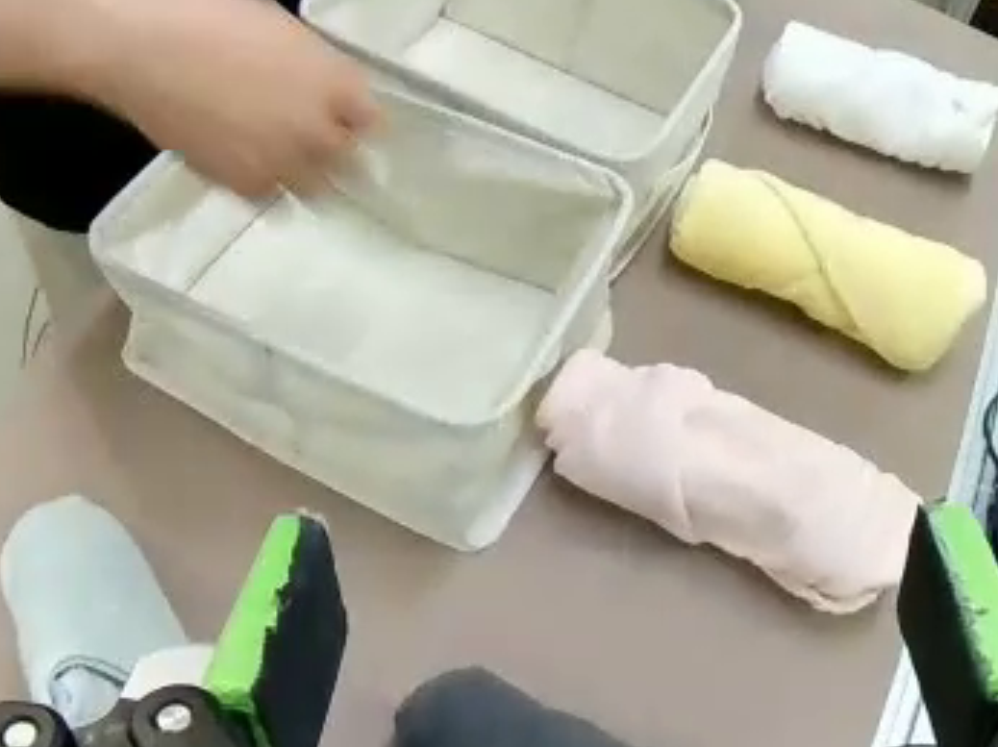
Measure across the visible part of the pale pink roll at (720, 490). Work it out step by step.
Physical span ≈ 9.2 cm
Opposite edges: (693, 545), (761, 411)
Span in pixels = √((761 − 693)² + (545 − 411)²) = 150 px
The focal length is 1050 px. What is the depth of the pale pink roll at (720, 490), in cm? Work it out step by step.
Depth = focal length × physical span ÷ span in pixels = 1050 × 9.2 ÷ 150 = 64.4 cm
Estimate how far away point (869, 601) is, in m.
0.609
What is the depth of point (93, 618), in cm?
42.9
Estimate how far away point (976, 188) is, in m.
0.913
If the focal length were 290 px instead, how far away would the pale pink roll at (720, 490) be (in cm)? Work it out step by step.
Depth = focal length × physical span ÷ span in pixels = 290 × 9.2 ÷ 150 = 17.8 cm
